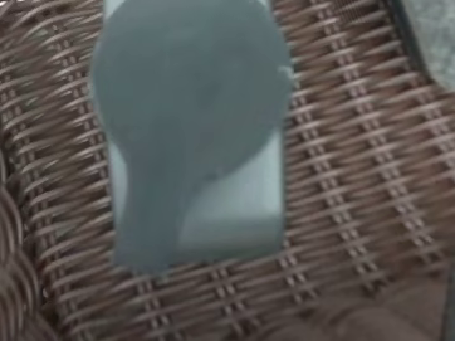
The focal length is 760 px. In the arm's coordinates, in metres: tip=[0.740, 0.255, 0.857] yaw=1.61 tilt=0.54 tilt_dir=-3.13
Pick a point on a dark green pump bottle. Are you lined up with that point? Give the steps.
Dark green pump bottle: pixel (192, 113)
Spot straight below the gripper: (194, 261)
Gap right in the image ≈ -0.002 m
Gap up in the image ≈ 0.026 m
Image right, in the arm's axes = (cos(yaw), sin(yaw)) = (cos(1.61), sin(1.61)) = (-0.039, 0.999)
Image up, in the arm's axes = (-sin(yaw), cos(yaw)) = (-0.999, -0.039)
Move = gap right · image right + gap up · image up = -0.002 · (-0.039, 0.999) + 0.026 · (-0.999, -0.039) = (-0.026, -0.003) m
New position = tip + move = (0.740, 0.255) + (-0.026, -0.003) = (0.714, 0.252) m
Distance to move = √((-0.026)² + (-0.003)²) = 0.026 m
Lined up (within 0.02 m)? 0.026 ≥ 0.02, so no
